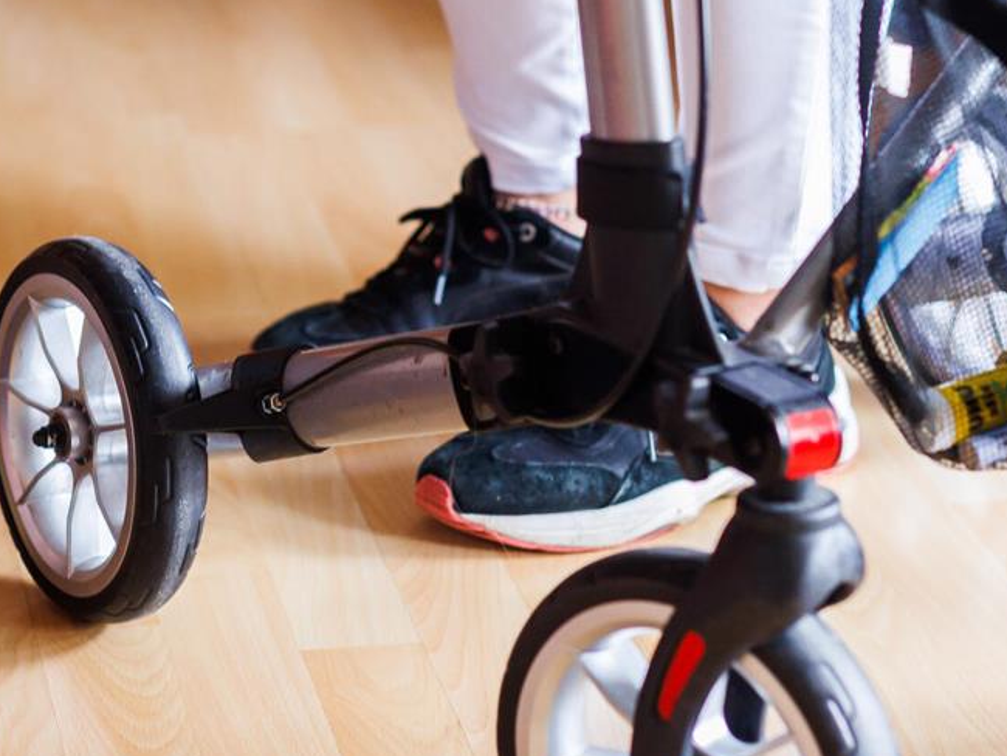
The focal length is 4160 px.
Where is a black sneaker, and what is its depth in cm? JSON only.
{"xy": [583, 482], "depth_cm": 237.5}
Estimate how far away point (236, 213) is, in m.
2.918
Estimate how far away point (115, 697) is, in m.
2.218
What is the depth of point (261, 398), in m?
2.125
